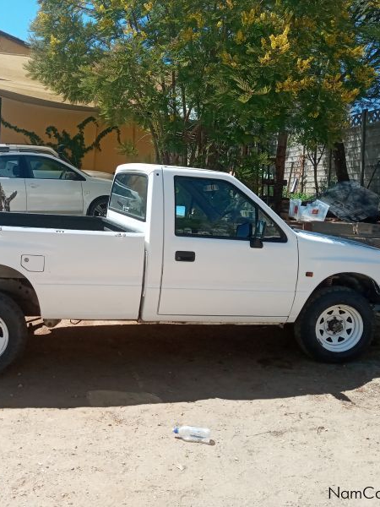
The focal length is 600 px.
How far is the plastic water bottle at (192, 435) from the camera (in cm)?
428.5
